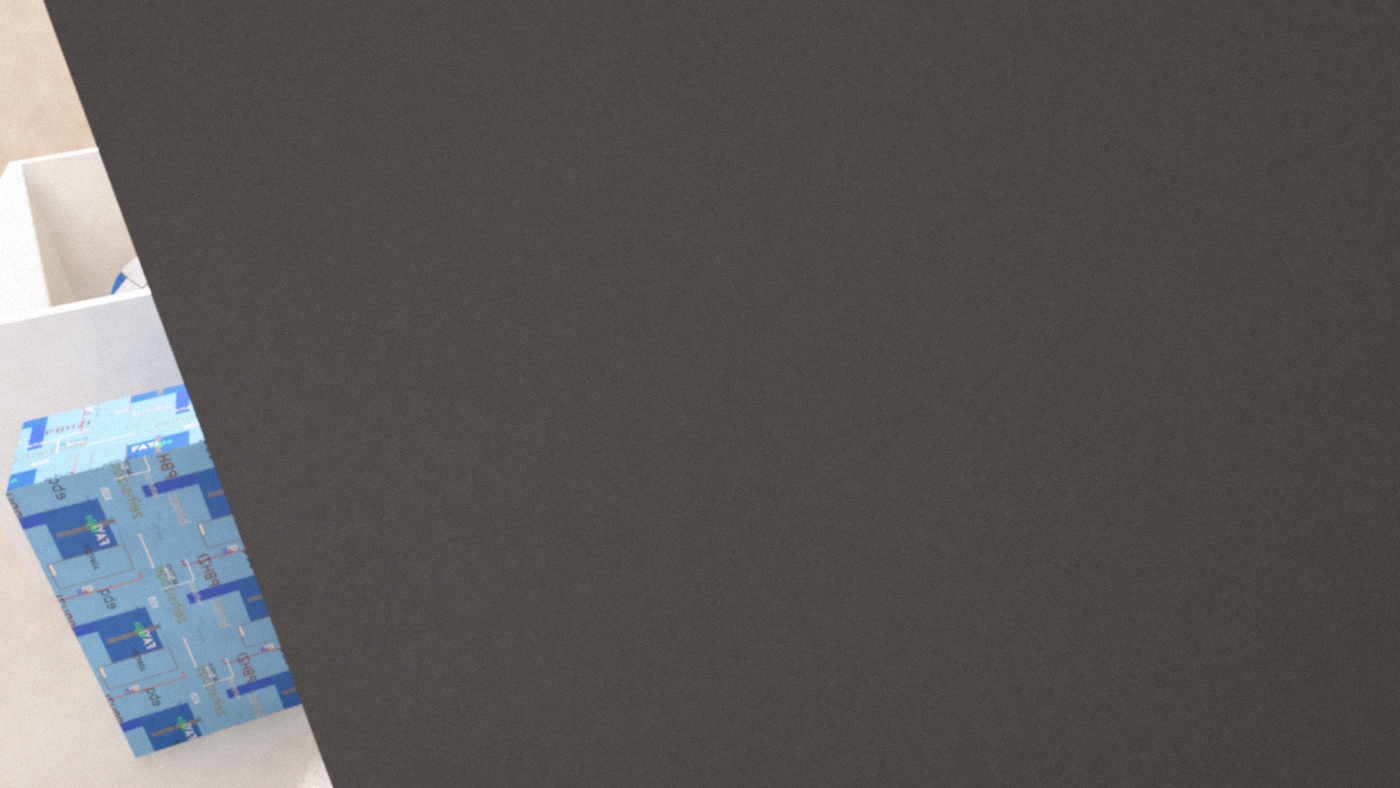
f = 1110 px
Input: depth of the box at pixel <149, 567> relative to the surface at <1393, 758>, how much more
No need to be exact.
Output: roughly 8in
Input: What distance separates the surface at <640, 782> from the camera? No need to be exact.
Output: roughly 15in
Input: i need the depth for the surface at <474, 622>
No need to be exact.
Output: roughly 15in
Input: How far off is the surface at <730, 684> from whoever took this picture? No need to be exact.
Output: roughly 14in
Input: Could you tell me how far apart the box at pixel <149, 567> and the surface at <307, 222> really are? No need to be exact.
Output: roughly 10in
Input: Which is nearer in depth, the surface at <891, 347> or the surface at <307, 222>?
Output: the surface at <891, 347>
